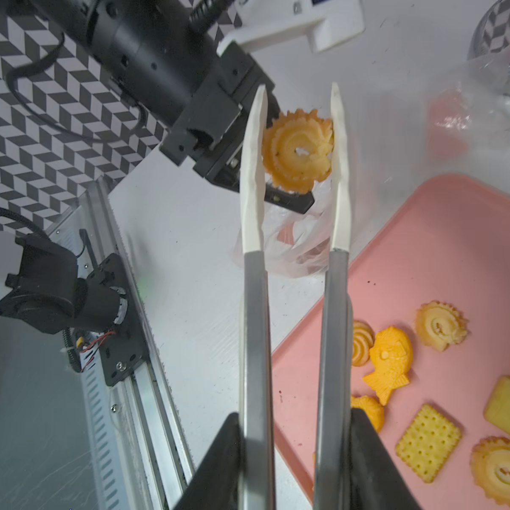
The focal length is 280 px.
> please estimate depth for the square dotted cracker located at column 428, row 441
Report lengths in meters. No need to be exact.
0.23 m
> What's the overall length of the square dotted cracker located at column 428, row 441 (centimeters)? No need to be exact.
5 cm
